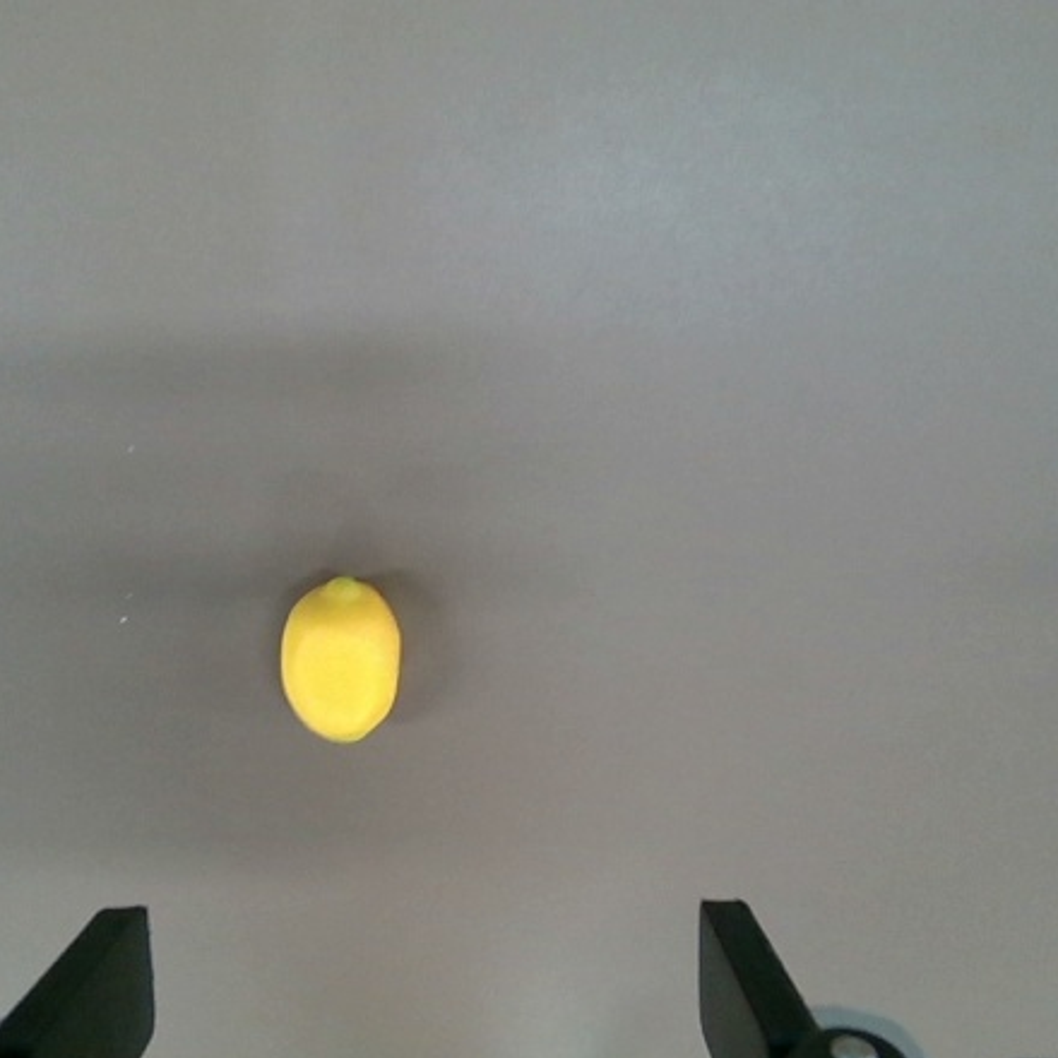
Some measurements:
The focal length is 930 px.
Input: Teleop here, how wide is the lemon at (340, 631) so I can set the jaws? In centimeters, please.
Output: Around 5.9 cm
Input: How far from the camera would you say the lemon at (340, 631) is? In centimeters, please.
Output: Around 47.3 cm
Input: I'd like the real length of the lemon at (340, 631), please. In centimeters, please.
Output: Around 8.7 cm
